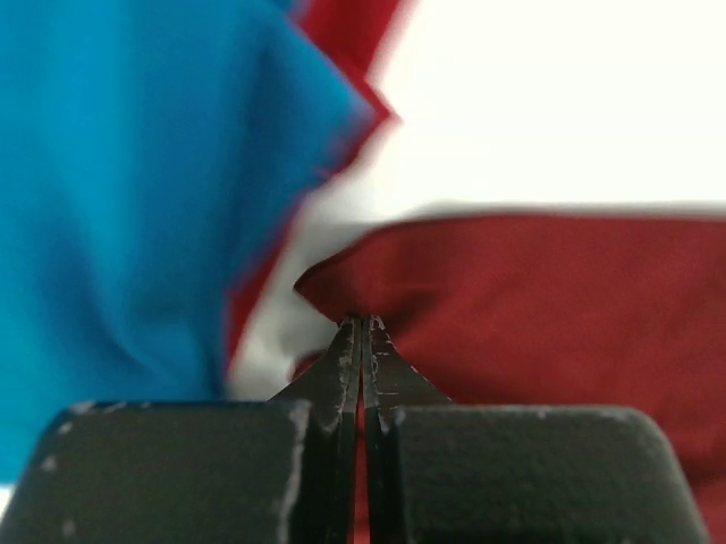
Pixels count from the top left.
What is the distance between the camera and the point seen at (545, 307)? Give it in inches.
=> 6.2 in
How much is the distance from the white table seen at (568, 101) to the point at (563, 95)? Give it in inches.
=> 0.1 in
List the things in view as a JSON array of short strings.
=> ["blue cloth", "dark red cloth", "white surface", "black gripper jaws"]
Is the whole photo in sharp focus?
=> No, much of it is blurry, especially the fabric at the upper left.
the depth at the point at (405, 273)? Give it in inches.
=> 5.9 in
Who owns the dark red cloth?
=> The photo can't show who owns it, so I can't tell.
